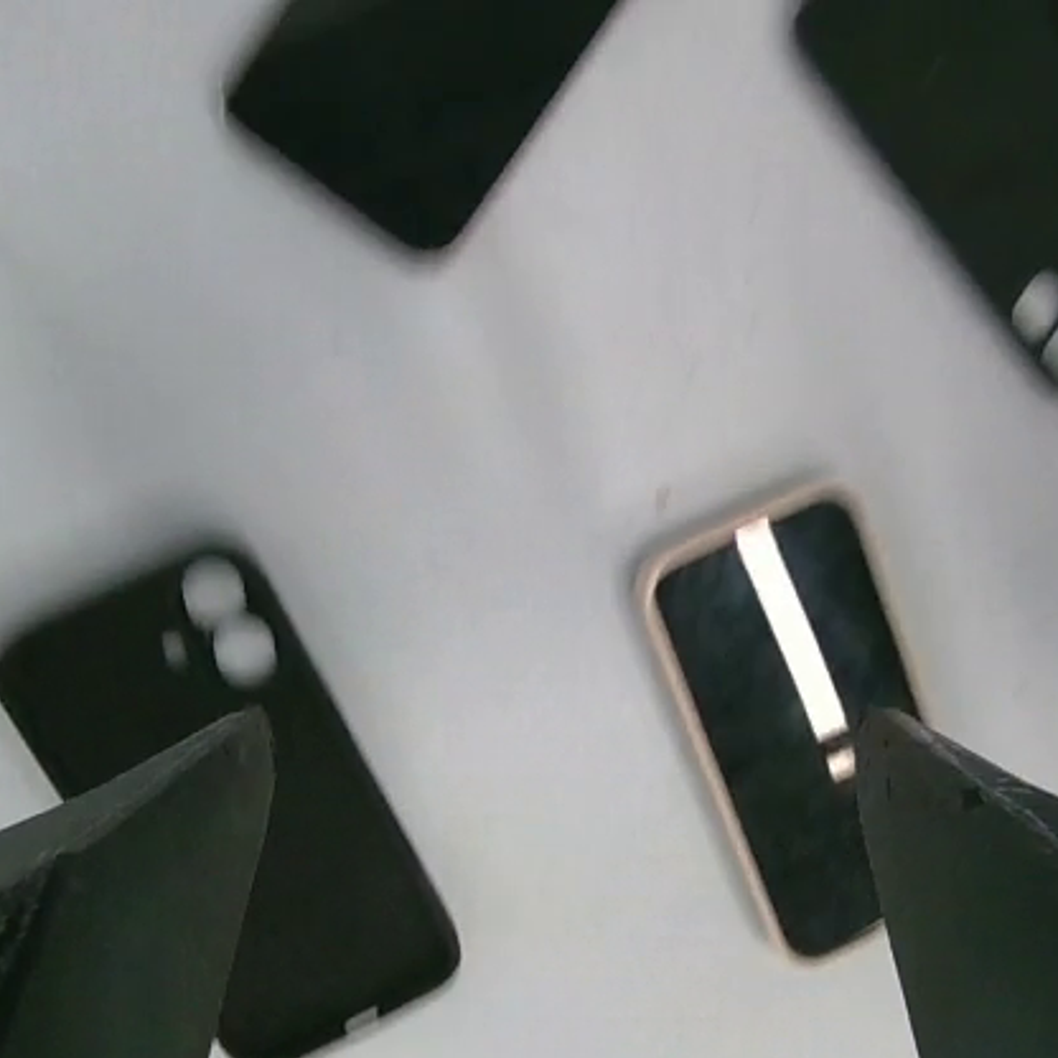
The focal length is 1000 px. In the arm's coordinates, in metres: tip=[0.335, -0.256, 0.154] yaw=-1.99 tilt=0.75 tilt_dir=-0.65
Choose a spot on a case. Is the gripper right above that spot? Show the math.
Case: pixel (324, 868)
Where the gripper would land: (461, 600)
Offset right in the image: about -0.043 m
Offset up in the image: about -0.077 m
Image right, in the arm's axes = (cos(yaw), sin(yaw)) = (cos(-1.99), sin(-1.99)) = (-0.407, -0.913)
Image up, in the arm's axes = (-sin(yaw), cos(yaw)) = (0.913, -0.407)
Move = offset right * image right + offset up * image up = -0.043 * (-0.407, -0.913) + (-0.077) * (0.913, -0.407) = (-0.053, 0.071) m
New position = tip + move = (0.335, -0.256) + (-0.053, 0.071) = (0.282, -0.185) m
Distance to move = sqrt((-0.053)^2 + 0.071^2) = 0.089 m
Lined up (within 0.02 m)? 0.089 >= 0.02, so no
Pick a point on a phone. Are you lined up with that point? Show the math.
Phone: pixel (782, 726)
Where the gripper would land: (461, 600)
Offset right in the image: about 0.097 m
Offset up in the image: about -0.041 m
Image right, in the arm's axes = (cos(yaw), sin(yaw)) = (cos(-1.99), sin(-1.99)) = (-0.407, -0.913)
Image up, in the arm's axes = (-sin(yaw), cos(yaw)) = (0.913, -0.407)
Move = offset right * image right + offset up * image up = 0.097 * (-0.407, -0.913) + (-0.041) * (0.913, -0.407) = (-0.077, -0.072) m
New position = tip + move = (0.335, -0.256) + (-0.077, -0.072) = (0.258, -0.328) m
Distance to move = sqrt((-0.077)^2 + (-0.072)^2) = 0.105 m
Lined up (within 0.02 m)? 0.105 >= 0.02, so no
